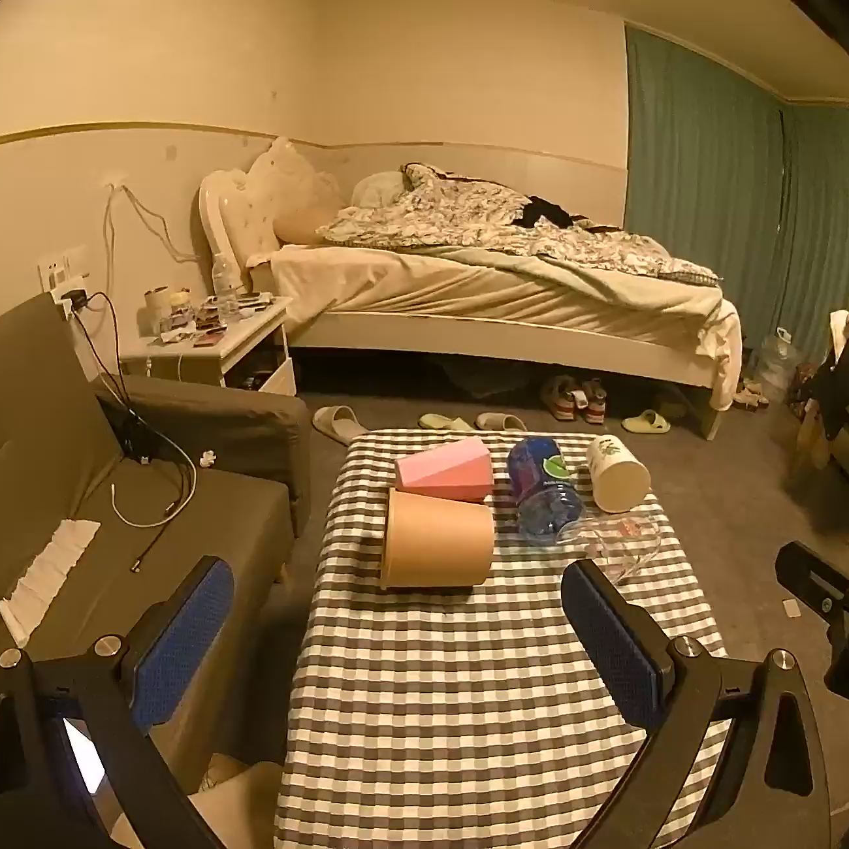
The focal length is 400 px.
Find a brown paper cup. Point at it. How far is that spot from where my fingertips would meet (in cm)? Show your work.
Where the fingertips would meet: pixel (395, 552), depth ≈ 13.1 cm
Brown paper cup: pixel (437, 541), depth ≈ 30.9 cm
Ahead = object depth - fingertip depth = 30.9 - 13.1 = 17.8 cm
Right of the fingertips ≈ 3.3 cm
Down from the fingertips ≈ 3.8 cm
Total distance = √(ahead² + right² + down²) = √(17.8² + 3.3² + 3.8²) = 18.5 cm
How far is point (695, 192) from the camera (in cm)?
191.4
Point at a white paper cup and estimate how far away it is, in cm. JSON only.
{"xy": [619, 475], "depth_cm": 39.6}
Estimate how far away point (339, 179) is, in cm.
234.3
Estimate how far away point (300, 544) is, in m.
1.021
